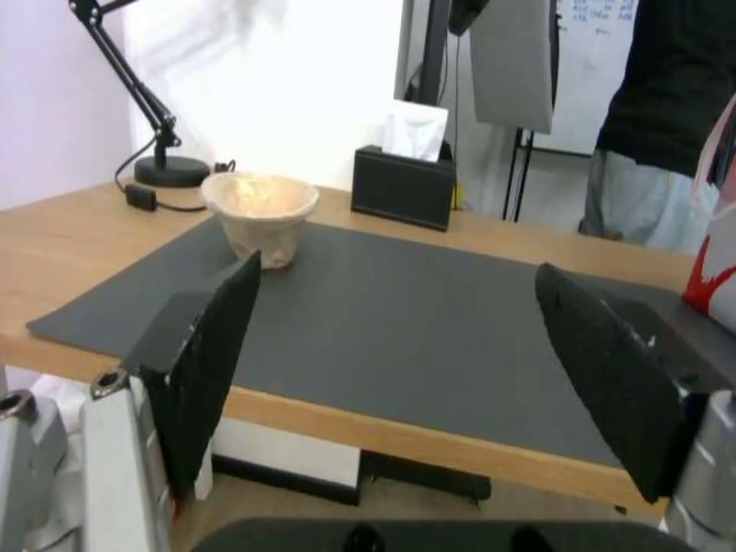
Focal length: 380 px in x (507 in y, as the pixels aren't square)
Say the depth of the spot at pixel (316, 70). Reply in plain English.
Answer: The distance between the lens and the spot at pixel (316, 70) is 0.875 m.
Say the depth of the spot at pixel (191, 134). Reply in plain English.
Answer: The distance between the lens and the spot at pixel (191, 134) is 0.951 m.
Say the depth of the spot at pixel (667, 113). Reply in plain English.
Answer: The distance between the lens and the spot at pixel (667, 113) is 1.124 m.
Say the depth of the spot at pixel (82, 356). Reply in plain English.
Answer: The distance between the lens and the spot at pixel (82, 356) is 0.324 m.
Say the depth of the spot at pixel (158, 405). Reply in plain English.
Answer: The distance between the lens and the spot at pixel (158, 405) is 0.078 m.
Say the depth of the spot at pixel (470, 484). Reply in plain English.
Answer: The distance between the lens and the spot at pixel (470, 484) is 1.320 m.
